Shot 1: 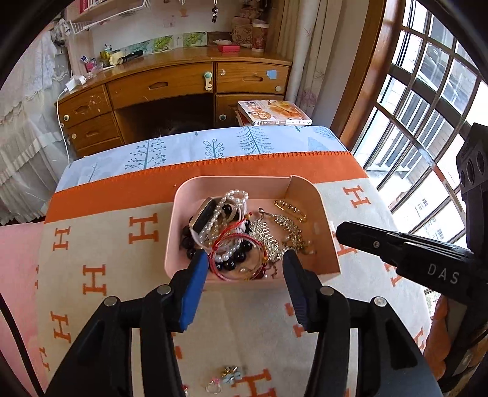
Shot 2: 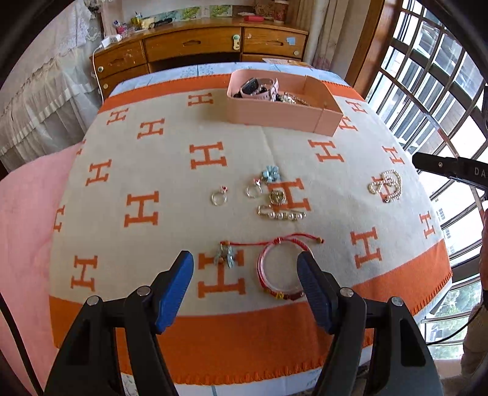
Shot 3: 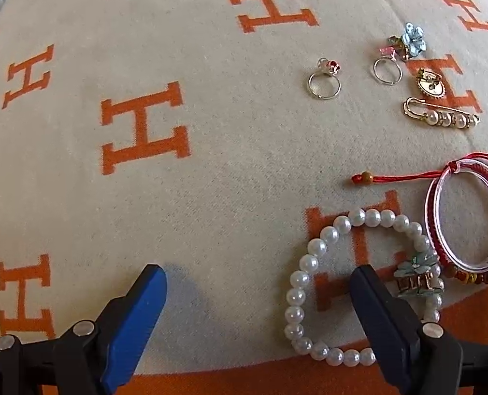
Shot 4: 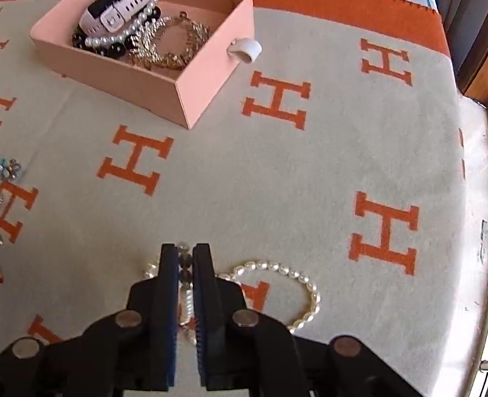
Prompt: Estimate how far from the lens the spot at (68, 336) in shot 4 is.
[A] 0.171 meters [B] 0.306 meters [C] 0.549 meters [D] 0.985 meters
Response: A

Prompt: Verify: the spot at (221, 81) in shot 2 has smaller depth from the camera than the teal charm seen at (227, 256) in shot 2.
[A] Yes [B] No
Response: B

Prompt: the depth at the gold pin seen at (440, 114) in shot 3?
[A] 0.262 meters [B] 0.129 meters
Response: B

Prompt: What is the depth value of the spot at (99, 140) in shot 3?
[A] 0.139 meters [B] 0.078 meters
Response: A

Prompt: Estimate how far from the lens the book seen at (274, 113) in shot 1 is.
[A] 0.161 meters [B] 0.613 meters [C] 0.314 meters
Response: B

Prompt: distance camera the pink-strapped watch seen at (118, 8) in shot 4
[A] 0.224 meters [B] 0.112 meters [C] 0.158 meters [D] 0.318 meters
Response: A

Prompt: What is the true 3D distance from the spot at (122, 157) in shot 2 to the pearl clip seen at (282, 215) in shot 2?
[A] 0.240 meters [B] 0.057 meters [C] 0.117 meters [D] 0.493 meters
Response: A

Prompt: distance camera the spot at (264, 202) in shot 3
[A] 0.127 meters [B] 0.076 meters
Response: A

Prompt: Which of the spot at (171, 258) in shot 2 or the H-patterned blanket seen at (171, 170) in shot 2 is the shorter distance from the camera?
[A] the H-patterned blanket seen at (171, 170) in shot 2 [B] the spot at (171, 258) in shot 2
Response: B

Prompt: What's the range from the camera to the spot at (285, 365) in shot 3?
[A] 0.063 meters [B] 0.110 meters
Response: B

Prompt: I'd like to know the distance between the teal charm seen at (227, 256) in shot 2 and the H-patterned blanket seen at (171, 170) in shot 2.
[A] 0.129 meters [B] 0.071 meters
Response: A

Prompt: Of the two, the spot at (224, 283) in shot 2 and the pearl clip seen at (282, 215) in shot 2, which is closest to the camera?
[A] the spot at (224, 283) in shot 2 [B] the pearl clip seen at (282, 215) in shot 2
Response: A

